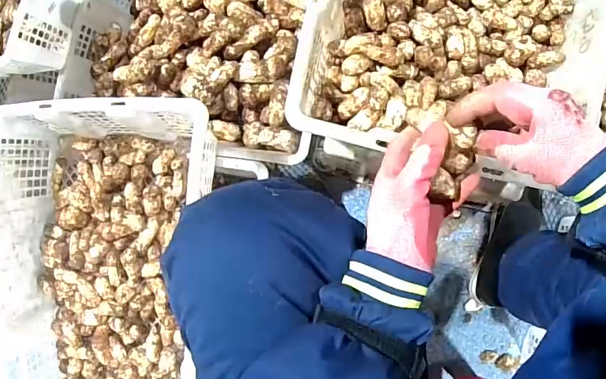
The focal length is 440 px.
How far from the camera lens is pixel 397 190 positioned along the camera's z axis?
0.34 meters

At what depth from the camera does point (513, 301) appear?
0.57 m

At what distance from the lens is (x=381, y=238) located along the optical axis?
33.4cm

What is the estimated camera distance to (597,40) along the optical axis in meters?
0.45

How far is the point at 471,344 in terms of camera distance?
0.76 metres

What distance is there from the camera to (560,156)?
0.28 metres

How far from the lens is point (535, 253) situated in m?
0.52

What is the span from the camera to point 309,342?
0.28 meters
